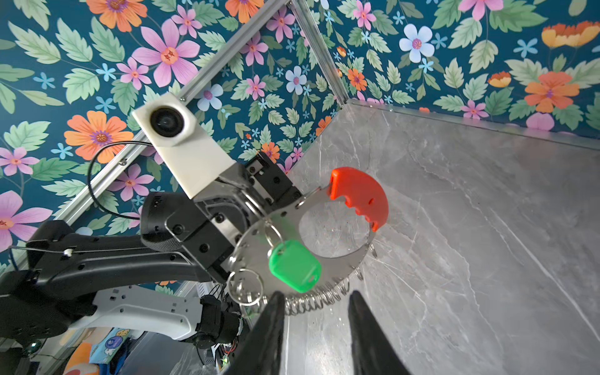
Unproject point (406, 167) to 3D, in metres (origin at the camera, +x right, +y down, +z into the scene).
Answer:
(0.240, -0.033, 0.551)

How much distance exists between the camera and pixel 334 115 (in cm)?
91.8

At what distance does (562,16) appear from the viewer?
0.31 m

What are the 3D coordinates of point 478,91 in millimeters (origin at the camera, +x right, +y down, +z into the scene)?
(376, -194, 484)

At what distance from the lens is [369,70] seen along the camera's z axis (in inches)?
26.65

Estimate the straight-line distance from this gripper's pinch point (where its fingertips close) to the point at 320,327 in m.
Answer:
0.44

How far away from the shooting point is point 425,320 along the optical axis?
0.37 metres

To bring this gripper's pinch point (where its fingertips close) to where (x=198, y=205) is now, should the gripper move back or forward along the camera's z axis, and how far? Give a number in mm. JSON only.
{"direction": "forward", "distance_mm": 68}

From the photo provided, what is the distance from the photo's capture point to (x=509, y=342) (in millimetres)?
310

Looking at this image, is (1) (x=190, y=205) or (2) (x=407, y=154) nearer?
(1) (x=190, y=205)

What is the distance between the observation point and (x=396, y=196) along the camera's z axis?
1.716 feet

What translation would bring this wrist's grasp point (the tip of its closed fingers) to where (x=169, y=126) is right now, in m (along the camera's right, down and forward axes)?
(-0.114, -0.091, 0.072)

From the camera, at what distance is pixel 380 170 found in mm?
587

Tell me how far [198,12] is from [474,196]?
0.78 metres

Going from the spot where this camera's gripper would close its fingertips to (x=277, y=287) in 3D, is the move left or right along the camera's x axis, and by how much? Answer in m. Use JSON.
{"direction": "left", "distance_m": 0.023}

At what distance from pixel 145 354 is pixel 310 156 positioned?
0.81 meters

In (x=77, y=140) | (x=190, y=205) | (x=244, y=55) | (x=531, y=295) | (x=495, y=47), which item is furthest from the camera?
(x=244, y=55)

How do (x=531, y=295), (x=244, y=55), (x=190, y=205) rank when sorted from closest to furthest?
(x=190, y=205) < (x=531, y=295) < (x=244, y=55)

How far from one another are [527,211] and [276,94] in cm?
71.4

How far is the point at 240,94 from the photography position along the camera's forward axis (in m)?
0.67

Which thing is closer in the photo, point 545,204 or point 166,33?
point 545,204

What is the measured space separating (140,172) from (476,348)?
2.716 feet

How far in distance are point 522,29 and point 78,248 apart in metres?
0.73

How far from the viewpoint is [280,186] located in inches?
8.21

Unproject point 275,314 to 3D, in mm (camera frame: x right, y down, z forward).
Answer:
(-15, 47, 78)

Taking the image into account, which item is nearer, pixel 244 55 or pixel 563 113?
pixel 563 113

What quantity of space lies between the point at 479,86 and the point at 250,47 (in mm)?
617
